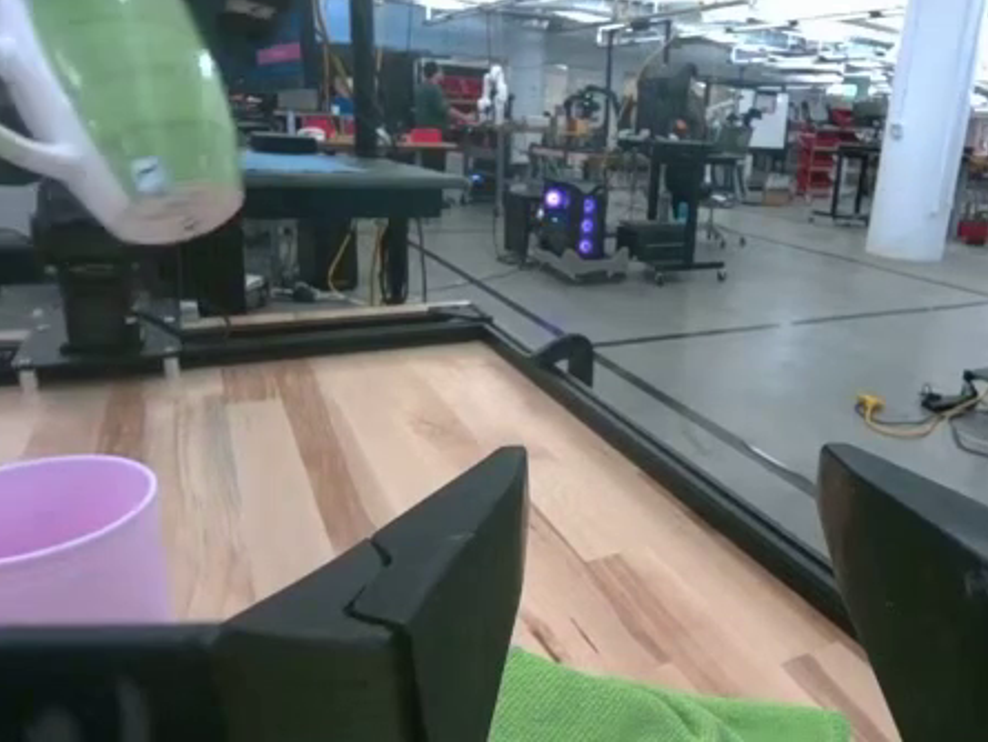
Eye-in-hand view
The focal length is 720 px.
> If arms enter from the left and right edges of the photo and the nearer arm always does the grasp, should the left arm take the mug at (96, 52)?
yes
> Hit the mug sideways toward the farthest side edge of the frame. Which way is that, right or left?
right
